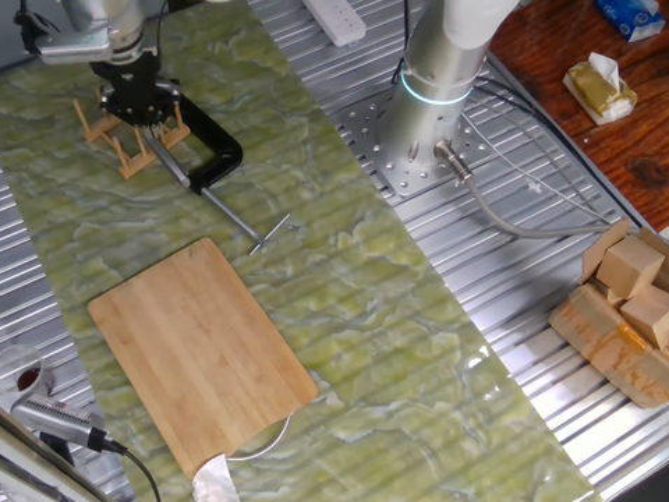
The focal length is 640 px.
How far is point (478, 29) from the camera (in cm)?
94.0
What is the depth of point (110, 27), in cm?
76.9
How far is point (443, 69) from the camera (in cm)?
101.3
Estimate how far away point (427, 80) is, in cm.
104.5
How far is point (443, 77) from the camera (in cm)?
102.8
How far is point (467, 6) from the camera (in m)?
0.89
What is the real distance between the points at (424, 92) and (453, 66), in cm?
7.6
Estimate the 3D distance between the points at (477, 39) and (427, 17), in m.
0.08
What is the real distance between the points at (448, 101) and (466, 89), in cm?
3.5
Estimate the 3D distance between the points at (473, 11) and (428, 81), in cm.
15.9
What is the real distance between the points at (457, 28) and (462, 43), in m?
0.04
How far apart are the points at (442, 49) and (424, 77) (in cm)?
6.9
